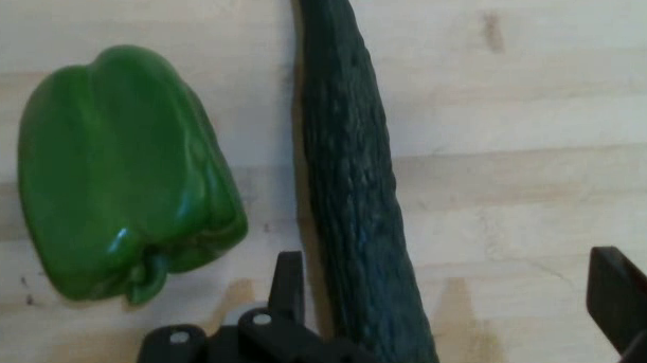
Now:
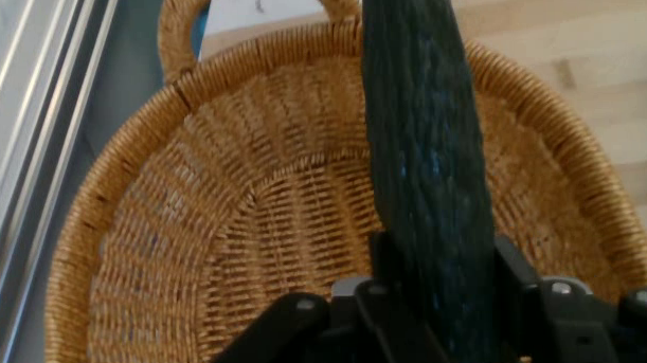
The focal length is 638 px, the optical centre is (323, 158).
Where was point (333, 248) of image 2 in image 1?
out of view
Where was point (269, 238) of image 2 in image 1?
out of view
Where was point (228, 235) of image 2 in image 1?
out of view
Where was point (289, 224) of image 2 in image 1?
out of view
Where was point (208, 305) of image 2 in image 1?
out of view
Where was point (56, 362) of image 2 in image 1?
out of view
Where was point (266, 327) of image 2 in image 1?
on the gripper
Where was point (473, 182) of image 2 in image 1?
moved
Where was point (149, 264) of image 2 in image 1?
out of view
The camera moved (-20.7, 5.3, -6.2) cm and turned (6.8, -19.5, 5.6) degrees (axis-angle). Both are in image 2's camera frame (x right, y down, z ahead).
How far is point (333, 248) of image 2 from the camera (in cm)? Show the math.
In image 1: out of view, so can't triangulate
Depth by eye ≈ 35.9 cm
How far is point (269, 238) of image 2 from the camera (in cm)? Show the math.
In image 1: out of view, so can't triangulate
Depth by eye ≈ 37.1 cm
